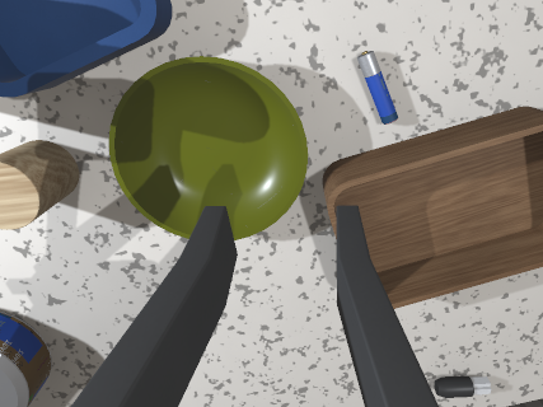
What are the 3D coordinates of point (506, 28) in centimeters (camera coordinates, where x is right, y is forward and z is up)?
(14.1, 20.8, 10.5)

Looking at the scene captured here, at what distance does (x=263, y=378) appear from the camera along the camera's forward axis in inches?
12.97

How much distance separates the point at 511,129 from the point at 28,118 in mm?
282

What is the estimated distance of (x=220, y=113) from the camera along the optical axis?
236mm

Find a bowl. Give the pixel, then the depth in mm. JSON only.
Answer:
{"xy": [207, 145], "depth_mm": 245}

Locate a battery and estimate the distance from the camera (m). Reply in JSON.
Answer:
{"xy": [378, 87], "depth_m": 0.218}

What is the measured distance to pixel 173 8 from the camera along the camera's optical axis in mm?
217

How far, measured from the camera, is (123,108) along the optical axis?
218 millimetres

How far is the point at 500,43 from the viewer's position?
0.212m

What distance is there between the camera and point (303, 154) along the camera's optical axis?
0.223 meters

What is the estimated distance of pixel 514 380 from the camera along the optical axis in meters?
0.324

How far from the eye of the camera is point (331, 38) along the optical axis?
8.57 inches

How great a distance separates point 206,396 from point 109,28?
279mm

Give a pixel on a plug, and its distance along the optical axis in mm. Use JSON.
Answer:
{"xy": [462, 387], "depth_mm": 311}

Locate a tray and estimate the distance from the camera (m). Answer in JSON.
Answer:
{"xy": [468, 202], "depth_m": 0.254}

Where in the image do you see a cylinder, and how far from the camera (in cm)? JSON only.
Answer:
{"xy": [18, 185], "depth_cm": 22.1}

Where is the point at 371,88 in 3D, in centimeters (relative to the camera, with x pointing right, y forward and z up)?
(6.0, 22.0, 6.8)
